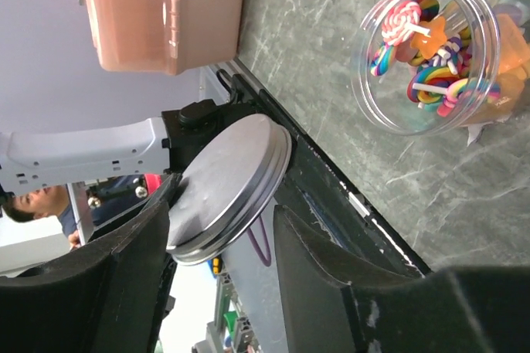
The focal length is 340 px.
the lid near (235,171) L-R distance from jaws: right 0.7 cm
fingers to the lid near (235,171) forward along the tool axis: 1.0 cm
the jar side relative to gripper (left/right): right
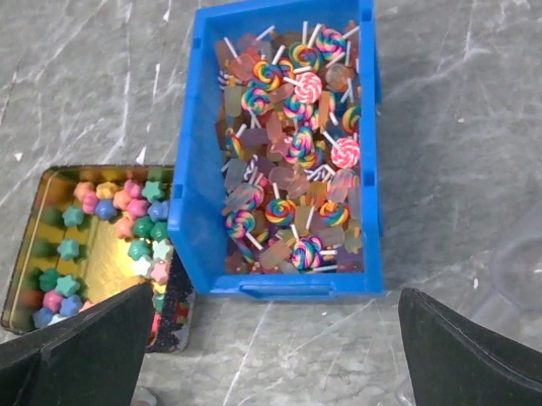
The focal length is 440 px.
the blue plastic bin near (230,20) L-R distance from jaws: left 4.7 cm
fingers to the blue plastic bin forward along the tool axis: 30.3 cm
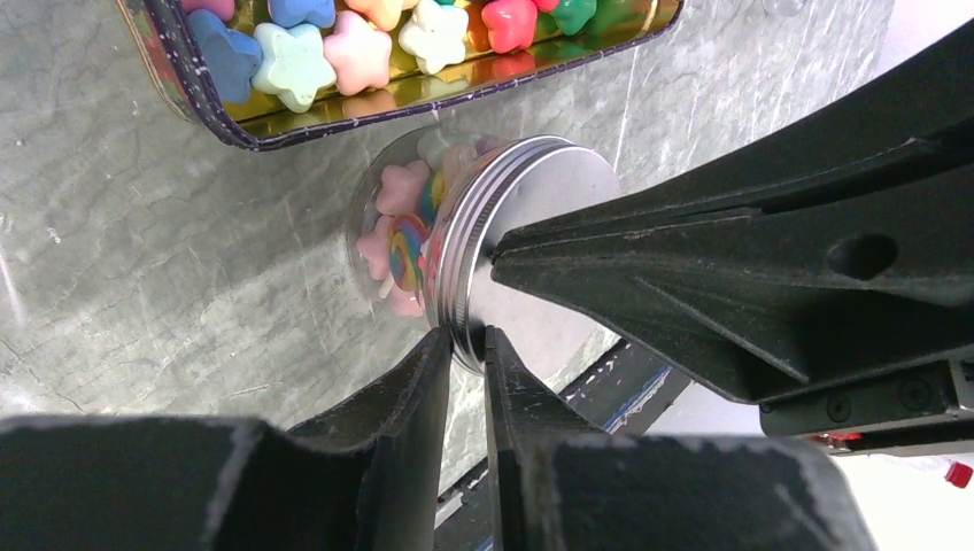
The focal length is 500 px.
the silver lid L-R distance from jaws: right 2.2 cm
fingers to the jar forward along the tool axis: 3.7 cm
